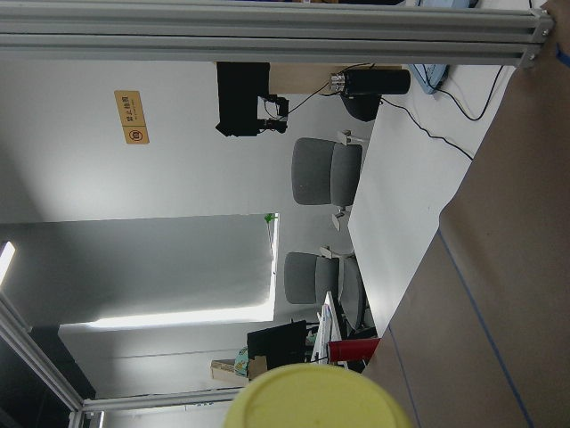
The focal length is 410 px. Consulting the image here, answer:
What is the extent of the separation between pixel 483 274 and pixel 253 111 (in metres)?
0.844

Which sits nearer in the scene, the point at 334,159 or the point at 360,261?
the point at 360,261

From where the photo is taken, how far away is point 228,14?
0.456 metres

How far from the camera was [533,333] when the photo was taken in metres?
0.573

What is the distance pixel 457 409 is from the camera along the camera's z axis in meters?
0.786

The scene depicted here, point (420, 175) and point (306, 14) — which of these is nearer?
point (306, 14)

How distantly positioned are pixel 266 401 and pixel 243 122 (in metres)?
1.227

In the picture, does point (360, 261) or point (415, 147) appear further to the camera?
point (360, 261)

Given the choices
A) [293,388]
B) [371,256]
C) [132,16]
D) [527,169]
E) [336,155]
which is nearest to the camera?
[293,388]

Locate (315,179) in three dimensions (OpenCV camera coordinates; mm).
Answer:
(187, -208, 2599)

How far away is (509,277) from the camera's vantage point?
620 mm

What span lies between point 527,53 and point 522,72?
42 millimetres

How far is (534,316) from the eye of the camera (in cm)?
57.0

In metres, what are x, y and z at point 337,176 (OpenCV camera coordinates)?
(0.313, -0.225, 2.529)

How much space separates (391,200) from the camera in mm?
1346

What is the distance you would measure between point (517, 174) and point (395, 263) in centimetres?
76.3

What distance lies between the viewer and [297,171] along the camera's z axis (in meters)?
2.575

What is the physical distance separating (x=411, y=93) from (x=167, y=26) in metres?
0.863

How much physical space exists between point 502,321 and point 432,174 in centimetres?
50.2

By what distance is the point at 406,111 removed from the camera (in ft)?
3.935

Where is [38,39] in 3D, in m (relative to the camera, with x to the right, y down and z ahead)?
(-0.273, -0.191, 0.452)

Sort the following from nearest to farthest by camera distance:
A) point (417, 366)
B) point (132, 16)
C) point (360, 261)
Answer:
1. point (132, 16)
2. point (417, 366)
3. point (360, 261)

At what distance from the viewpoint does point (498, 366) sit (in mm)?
656
